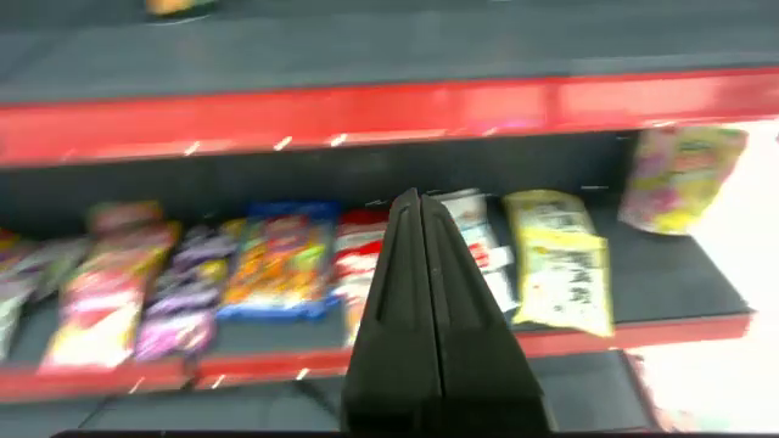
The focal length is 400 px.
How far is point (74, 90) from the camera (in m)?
0.29
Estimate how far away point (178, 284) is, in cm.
65.9
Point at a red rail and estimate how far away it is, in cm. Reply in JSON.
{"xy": [55, 134], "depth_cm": 29.6}
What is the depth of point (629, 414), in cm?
90.7
